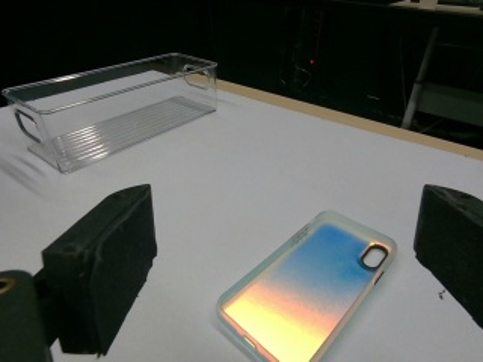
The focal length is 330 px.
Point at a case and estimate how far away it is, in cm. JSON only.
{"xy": [310, 288], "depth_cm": 24.4}
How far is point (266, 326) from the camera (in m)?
0.218
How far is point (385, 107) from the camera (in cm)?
195.2
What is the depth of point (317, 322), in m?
0.222
